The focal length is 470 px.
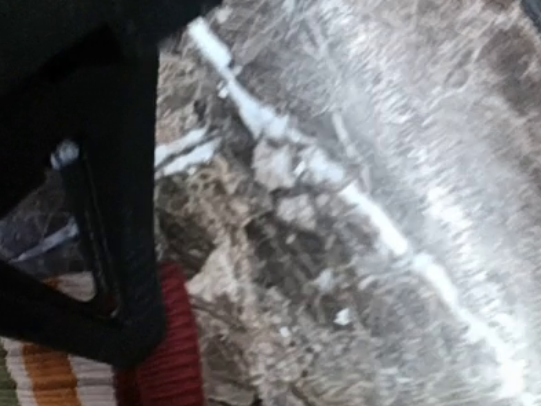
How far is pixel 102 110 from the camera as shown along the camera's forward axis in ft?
0.236

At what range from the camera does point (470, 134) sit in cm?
12.7

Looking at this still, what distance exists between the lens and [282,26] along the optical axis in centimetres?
13.2

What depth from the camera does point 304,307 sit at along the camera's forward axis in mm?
124

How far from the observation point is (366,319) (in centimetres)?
12.3

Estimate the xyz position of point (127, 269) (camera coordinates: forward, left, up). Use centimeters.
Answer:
(9.7, 3.1, -1.4)

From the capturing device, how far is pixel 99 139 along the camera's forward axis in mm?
76

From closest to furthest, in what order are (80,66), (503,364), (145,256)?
1. (80,66)
2. (145,256)
3. (503,364)

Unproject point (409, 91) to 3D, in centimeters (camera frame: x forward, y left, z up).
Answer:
(12.9, -4.0, 3.2)

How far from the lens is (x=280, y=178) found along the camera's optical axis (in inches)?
5.04

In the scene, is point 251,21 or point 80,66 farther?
point 251,21

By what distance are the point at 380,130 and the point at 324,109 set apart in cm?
1.7

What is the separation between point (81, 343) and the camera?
0.093 meters

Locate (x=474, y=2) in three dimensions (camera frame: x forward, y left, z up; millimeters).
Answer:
(131, -65, 63)

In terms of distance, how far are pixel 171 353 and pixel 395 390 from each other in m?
0.062

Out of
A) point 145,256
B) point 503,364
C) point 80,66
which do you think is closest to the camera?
point 80,66

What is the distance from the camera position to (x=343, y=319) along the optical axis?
12.3 centimetres

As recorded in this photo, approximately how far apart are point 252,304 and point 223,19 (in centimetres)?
8.3

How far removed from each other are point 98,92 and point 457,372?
11.4 centimetres

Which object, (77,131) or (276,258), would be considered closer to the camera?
(77,131)

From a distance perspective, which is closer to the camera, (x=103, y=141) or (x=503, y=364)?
(x=103, y=141)

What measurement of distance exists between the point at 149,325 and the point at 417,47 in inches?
4.21
